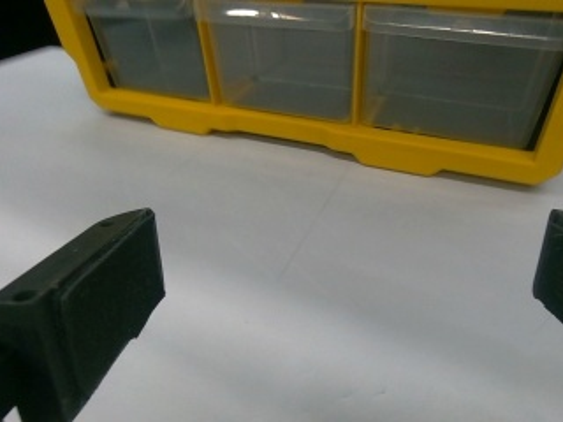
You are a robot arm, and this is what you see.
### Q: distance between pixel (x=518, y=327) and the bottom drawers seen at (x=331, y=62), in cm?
19.4 centimeters

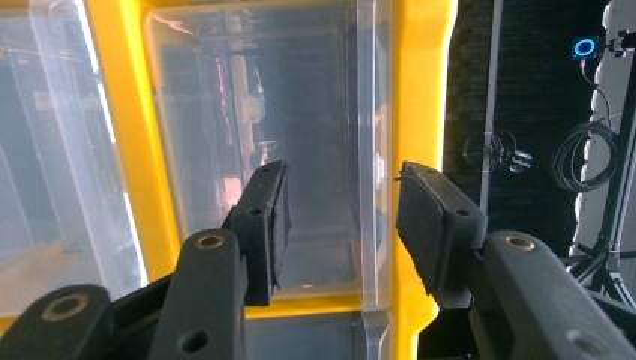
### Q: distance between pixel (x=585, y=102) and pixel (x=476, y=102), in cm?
68.3 centimeters

